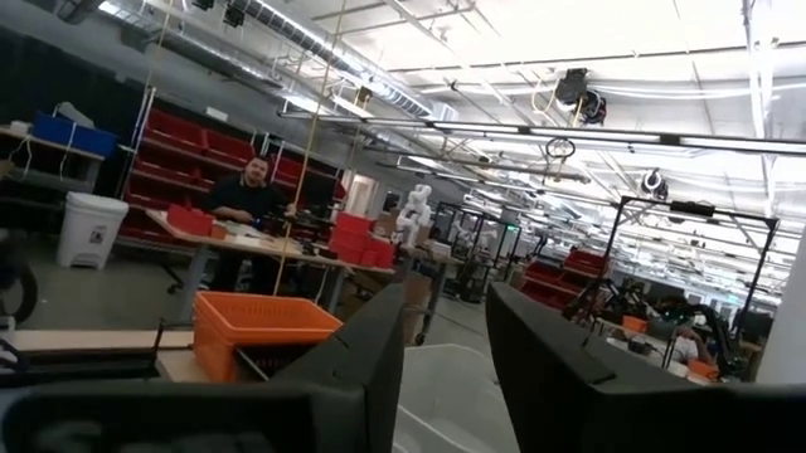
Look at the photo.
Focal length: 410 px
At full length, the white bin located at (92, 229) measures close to 56.8 cm.
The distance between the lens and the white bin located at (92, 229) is 310.3 cm.
